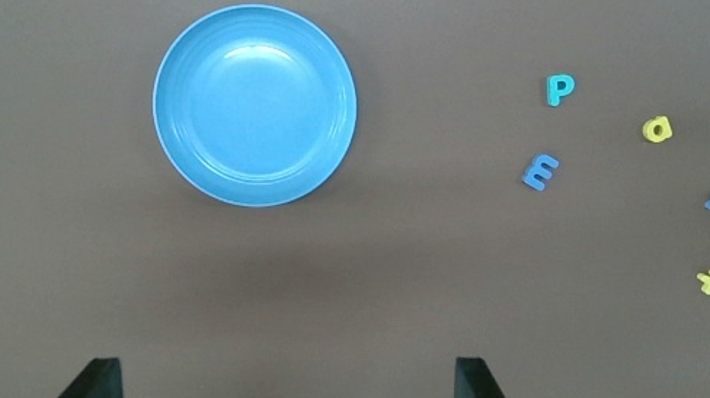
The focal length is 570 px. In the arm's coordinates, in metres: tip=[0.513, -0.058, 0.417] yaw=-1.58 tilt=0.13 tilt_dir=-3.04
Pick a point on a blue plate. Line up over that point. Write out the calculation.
Blue plate: at (255, 96)
Spot straight below the gripper: (309, 131)
Gap right in the picture ~ -0.053 m
Gap up in the picture ~ 0.037 m
Picture right, in the arm's axes = (cos(yaw), sin(yaw)) = (cos(-1.58), sin(-1.58)) = (-0.009, -1.000)
Picture up, in the arm's axes = (-sin(yaw), cos(yaw)) = (1.000, -0.009)
Move = gap right * picture right + gap up * picture up = -0.053 * (-0.009, -1.000) + 0.037 * (1.000, -0.009) = (0.037, 0.053) m
New position = tip + move = (0.513, -0.058) + (0.037, 0.053) = (0.550, -0.005) m
Distance to move = sqrt(0.037**2 + 0.053**2) = 0.065 m
Lined up before moving (within 0.02 m)? 0.065 >= 0.02, so no
